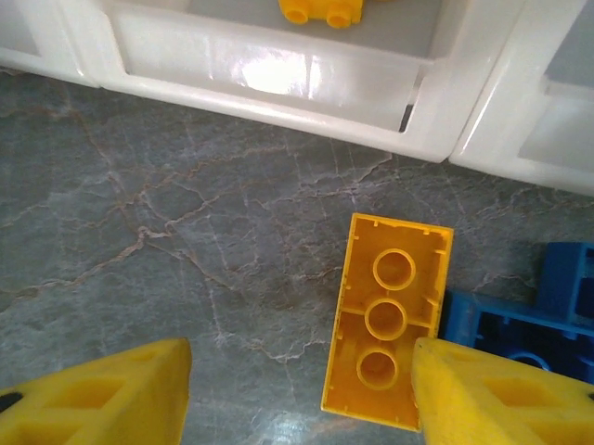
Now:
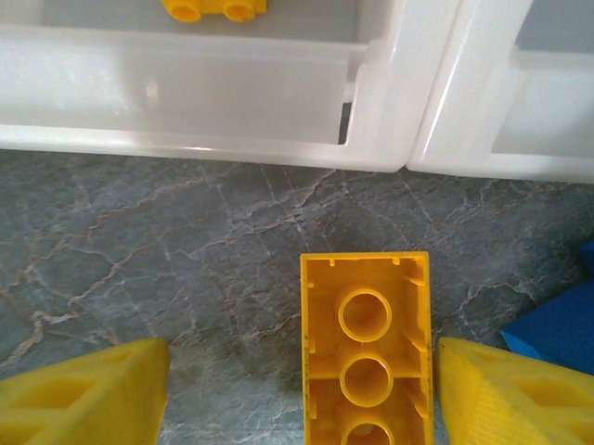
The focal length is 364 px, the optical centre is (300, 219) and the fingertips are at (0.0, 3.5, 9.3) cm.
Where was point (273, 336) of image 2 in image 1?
[316, 280]
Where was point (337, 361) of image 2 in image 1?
[365, 303]
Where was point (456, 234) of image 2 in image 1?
[483, 227]
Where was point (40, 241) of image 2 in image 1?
[153, 174]
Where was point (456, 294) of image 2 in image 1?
[473, 277]
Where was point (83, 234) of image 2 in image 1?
[185, 174]
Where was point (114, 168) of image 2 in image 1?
[218, 128]
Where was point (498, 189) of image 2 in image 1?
[527, 197]
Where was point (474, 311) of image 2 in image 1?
[487, 293]
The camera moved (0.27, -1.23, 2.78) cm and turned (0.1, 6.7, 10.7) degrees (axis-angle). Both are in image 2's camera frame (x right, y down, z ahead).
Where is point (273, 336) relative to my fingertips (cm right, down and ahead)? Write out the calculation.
Same point in image 1: (316, 280)
Lens distortion: small
Corrected for the turn = (316, 280) rotated by (-0.1, -6.7, -10.7) degrees = (285, 281)
Disparity in y = 281 - 336 = -55 px
Pixels from centre = 281 - 219 = 62 px
Depth = (focal length * move down - pixels from centre * move ahead) / disparity = (364 * (-1.23) - 62 * 2.78) / (-55) = (-447.72 - 172.36) / (-55) = -620.08 / (-55) = 11.3 cm
Right of the camera = (x - centre x) * depth / focal length = (273 - 300) * 11.3 / 364 = -0.8 cm
Down from the camera = (y - centre y) * depth / focal length = (336 - 219) * 11.3 / 364 = 3.6 cm
Offset = (right, down, depth) - fingertips = (-0.8, 3.6, 11.3) - (0.0, 3.5, 9.3) = (-0.8, 0.1, 2.0) cm
Between the fingers? no
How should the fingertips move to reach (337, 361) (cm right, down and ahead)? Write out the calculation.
Same point in image 1: (365, 303)
Lens distortion: small
Corrected for the turn = (365, 303) rotated by (-0.1, -6.7, -10.7) degrees = (336, 293)
Disparity in y = 293 - 361 = -68 px
Pixels from centre = 293 - 219 = 74 px
Depth = (focal length * move down - pixels from centre * move ahead) / disparity = (364 * (-1.23) - 74 * 2.78) / (-68) = (-447.72 - 205.72) / (-68) = -653.44 / (-68) = 9.6 cm
Right of the camera = (x - centre x) * depth / focal length = (337 - 300) * 9.6 / 364 = 1.0 cm
Down from the camera = (y - centre y) * depth / focal length = (361 - 219) * 9.6 / 364 = 3.7 cm
Offset = (right, down, depth) - fingertips = (1.0, 3.7, 9.6) - (0.0, 3.5, 9.3) = (1.0, 0.2, 0.3) cm
Between the fingers? yes
